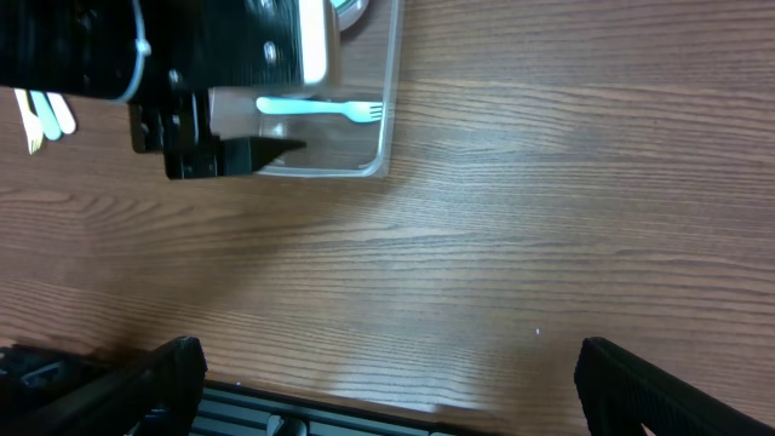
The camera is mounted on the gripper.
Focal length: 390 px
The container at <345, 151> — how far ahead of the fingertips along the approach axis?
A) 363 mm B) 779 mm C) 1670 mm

A) 363 mm

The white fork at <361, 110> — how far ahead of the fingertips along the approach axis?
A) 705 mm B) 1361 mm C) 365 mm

C) 365 mm

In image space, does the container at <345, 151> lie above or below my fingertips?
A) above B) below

A) above

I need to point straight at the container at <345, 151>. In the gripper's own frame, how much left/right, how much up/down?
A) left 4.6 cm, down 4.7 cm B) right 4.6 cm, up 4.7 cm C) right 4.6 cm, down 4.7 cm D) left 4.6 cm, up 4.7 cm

A) left 4.6 cm, down 4.7 cm

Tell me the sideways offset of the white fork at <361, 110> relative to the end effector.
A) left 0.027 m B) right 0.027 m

A) left 0.027 m

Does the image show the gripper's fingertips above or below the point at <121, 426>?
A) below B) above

B) above

